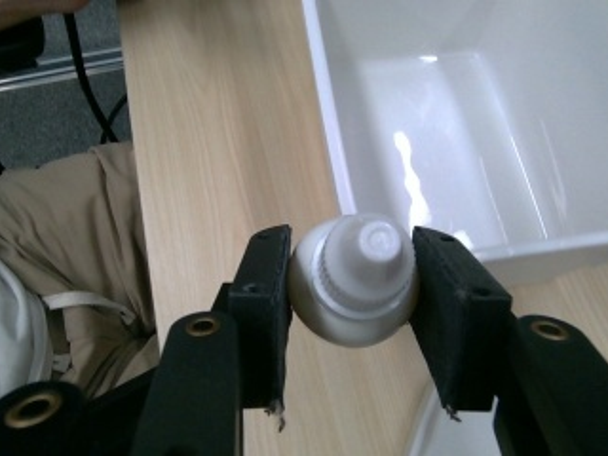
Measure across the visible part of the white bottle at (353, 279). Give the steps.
Real size ~ 2.8 cm
Edge pixels: (353, 215), (353, 346)
Apparent size = 346 - 215 = 131 px
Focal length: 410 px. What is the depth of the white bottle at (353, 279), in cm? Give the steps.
Distance from the camera = focal length * real size / apparent size = 410 * 2.8 / 131 = 8.8 cm
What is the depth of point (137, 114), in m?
0.359
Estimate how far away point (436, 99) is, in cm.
35.5
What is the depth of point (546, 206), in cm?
31.5
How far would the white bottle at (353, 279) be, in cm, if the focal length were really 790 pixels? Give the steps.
Distance from the camera = focal length * real size / apparent size = 790 * 2.8 / 131 = 16.9 cm
